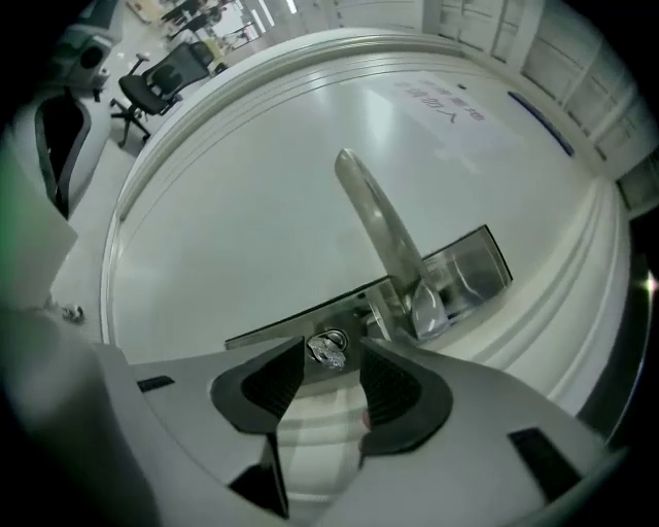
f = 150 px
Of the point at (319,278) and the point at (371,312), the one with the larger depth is the point at (319,278).
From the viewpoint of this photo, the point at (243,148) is 0.229 m away.
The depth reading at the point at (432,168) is 0.155 m.
